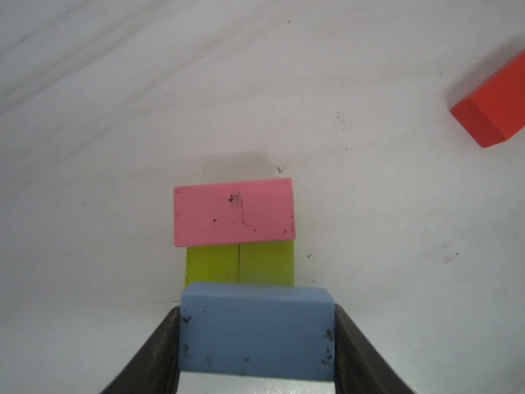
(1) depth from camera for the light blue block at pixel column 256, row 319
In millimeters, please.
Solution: 85 mm.
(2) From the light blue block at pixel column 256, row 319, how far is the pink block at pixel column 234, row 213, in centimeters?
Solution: 4.6 cm.
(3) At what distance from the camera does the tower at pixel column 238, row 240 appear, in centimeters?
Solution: 11.0 cm.
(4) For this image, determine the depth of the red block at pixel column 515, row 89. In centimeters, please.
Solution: 12.3 cm.
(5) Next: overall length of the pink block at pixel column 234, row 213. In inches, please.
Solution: 2.4 in.
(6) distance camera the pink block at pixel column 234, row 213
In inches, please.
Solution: 4.4 in.
